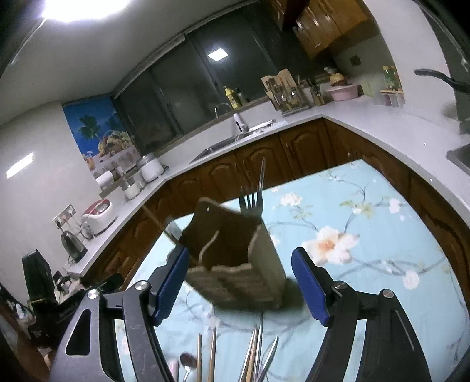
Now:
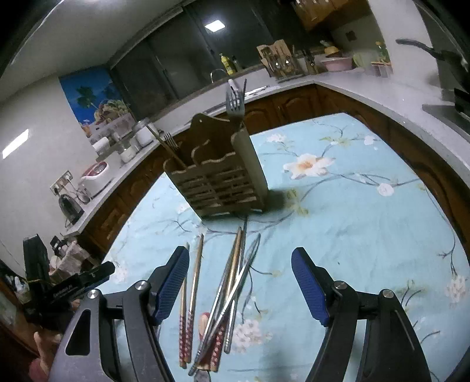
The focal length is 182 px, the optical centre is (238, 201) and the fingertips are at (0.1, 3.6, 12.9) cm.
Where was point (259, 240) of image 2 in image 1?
[276, 343]
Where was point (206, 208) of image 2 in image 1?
[218, 299]
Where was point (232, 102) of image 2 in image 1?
[248, 198]
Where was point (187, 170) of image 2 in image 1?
[196, 270]
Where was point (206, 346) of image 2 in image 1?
out of view
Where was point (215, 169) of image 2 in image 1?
[228, 275]
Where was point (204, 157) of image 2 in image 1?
[214, 256]
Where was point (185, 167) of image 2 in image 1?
[193, 261]
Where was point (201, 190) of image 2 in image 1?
[213, 286]
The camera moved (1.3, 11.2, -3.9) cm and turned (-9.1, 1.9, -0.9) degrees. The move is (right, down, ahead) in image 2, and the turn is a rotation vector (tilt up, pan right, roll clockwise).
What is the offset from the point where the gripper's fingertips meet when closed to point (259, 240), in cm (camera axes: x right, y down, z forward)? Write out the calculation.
In image 1: (276, 343)
Lens distortion: too large to triangulate
Depth ≈ 26.7 cm
Right of the camera = (x - centre x) · depth / focal length = (259 - 238) · 26.7 / 182 = 3.1 cm
Down from the camera = (y - centre y) · depth / focal length = (240 - 201) · 26.7 / 182 = 5.7 cm
Offset = (right, down, depth) - fingertips = (3.1, 5.7, 26.7) - (0.1, 3.6, 12.9) = (3.0, 2.1, 13.8) cm
Between the fingers? no
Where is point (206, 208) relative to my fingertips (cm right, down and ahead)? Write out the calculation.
In image 1: (218, 299)
Lens distortion: too large to triangulate
Depth ≈ 34.6 cm
Right of the camera = (x - centre x) · depth / focal length = (206 - 238) · 34.6 / 182 = -6.1 cm
Down from the camera = (y - centre y) · depth / focal length = (208 - 201) · 34.6 / 182 = 1.3 cm
Offset = (right, down, depth) - fingertips = (-6.1, 1.3, 34.6) - (0.1, 3.6, 12.9) = (-6.2, -2.3, 21.7) cm
Between the fingers? no
